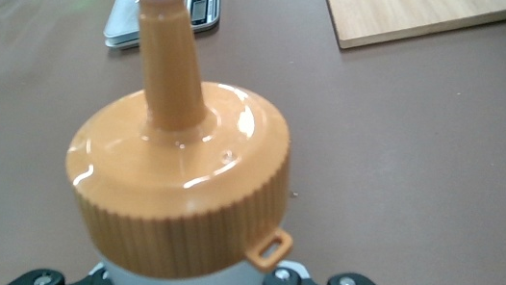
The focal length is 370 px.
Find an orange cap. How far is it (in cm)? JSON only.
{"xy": [177, 169], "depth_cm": 6.9}
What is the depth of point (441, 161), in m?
0.373
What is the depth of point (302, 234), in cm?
36.3
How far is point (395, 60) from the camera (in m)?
0.474
